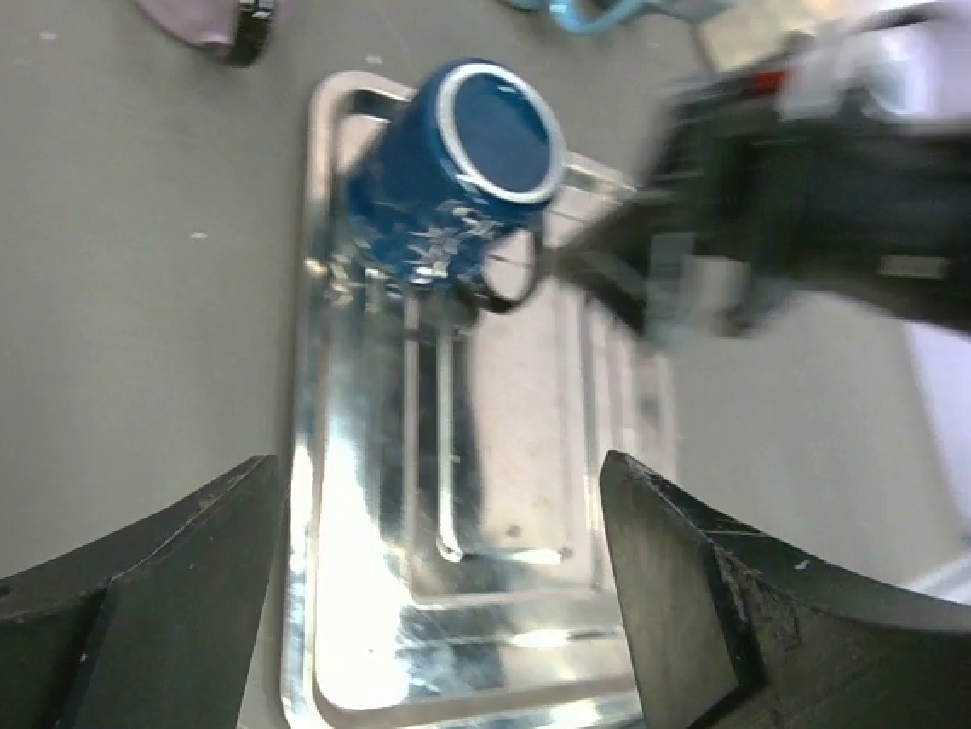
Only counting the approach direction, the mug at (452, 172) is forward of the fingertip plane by 17.4 cm.
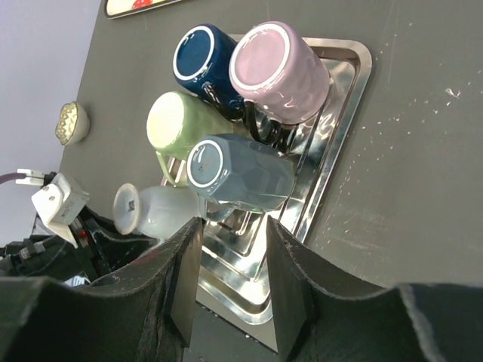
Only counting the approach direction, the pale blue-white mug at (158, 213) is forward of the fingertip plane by 12.1 cm.
